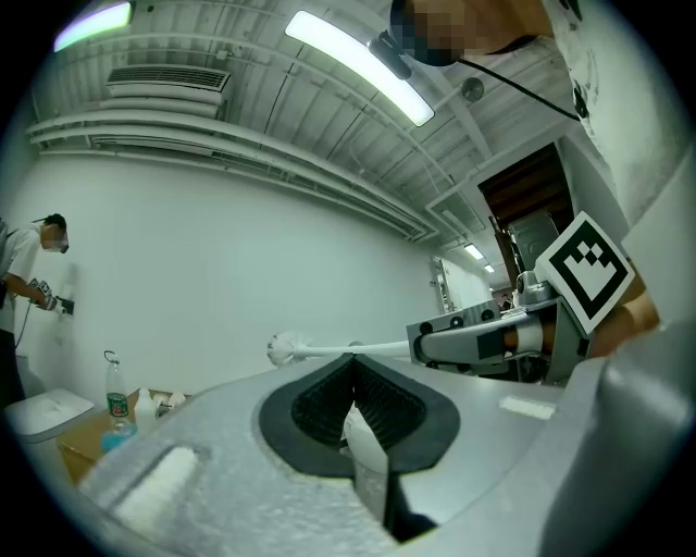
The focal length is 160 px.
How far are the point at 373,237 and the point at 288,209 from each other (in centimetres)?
111.3

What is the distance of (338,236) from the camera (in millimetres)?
1765

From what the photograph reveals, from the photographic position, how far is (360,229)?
201.4cm

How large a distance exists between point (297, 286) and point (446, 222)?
2319mm

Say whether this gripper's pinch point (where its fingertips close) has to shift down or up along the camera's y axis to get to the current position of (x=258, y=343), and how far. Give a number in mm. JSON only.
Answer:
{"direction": "down", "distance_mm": 429}

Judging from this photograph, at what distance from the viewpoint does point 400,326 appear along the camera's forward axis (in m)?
1.920

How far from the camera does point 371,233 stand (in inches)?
83.35

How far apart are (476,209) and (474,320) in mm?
2997

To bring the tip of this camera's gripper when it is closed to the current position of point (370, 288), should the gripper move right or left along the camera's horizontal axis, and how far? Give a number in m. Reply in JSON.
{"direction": "right", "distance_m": 0.218}

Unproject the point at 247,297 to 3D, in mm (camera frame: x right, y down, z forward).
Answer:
(-750, 161, 1081)

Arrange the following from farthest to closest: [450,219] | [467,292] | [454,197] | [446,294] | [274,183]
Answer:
[467,292] > [446,294] > [450,219] > [454,197] > [274,183]

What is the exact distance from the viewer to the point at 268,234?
131.1 centimetres

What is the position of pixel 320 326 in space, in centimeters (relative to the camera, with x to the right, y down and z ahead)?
(-25.2, 43.6, 134.2)

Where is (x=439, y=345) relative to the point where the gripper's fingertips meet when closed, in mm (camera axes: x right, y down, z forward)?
(68, 6, 13)

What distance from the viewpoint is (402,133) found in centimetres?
118.6

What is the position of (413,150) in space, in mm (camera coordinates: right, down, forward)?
(708, -1391, 1497)

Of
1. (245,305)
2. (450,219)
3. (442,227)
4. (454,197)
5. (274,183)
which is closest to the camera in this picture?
(245,305)

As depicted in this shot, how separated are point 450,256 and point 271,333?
3951 millimetres

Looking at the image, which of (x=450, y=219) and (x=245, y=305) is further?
(x=450, y=219)

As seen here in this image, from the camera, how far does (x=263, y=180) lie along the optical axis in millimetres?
1325

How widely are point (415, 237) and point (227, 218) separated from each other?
2.549 m

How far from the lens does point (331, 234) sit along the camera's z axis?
171.5cm

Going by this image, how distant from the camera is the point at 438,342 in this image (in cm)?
12.5

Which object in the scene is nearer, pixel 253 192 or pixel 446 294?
pixel 253 192

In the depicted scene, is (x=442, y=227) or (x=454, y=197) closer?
(x=454, y=197)

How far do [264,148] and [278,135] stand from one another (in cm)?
19.6

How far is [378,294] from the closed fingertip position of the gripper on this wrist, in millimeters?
1792
